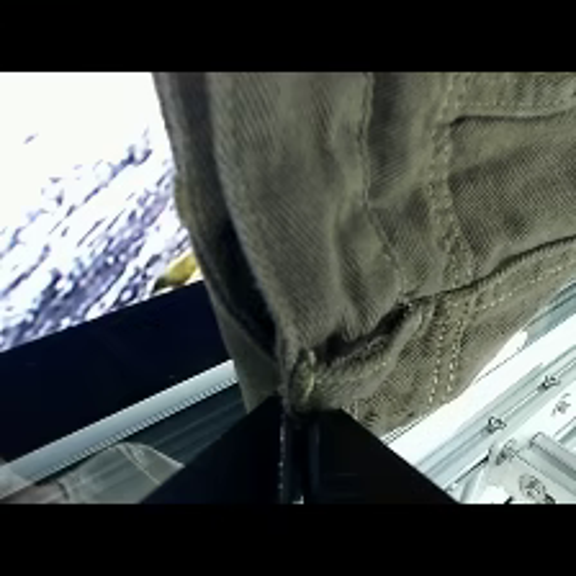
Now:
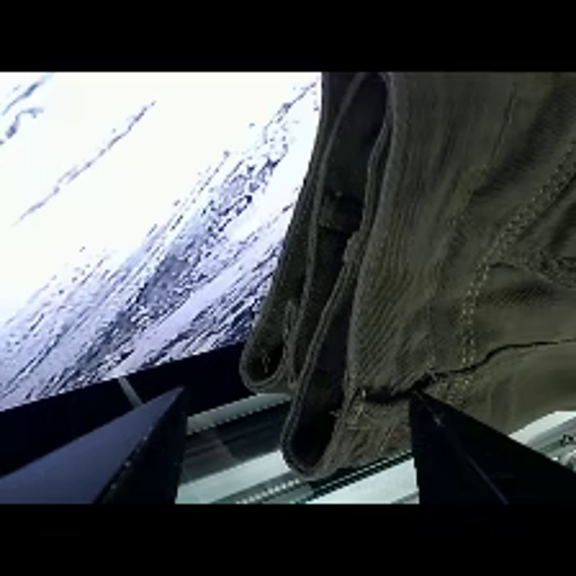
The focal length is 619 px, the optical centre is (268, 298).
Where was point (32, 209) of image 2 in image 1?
out of view
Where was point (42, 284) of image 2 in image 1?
out of view
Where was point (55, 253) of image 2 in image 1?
out of view
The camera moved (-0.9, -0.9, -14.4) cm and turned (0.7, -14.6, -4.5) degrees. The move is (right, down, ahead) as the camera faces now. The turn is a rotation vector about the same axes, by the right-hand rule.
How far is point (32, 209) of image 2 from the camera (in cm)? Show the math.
In image 1: out of view, so can't triangulate
Depth by eye ≈ 25.3 cm
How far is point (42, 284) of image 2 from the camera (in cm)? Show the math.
In image 1: out of view, so can't triangulate
Depth by eye ≈ 27.1 cm
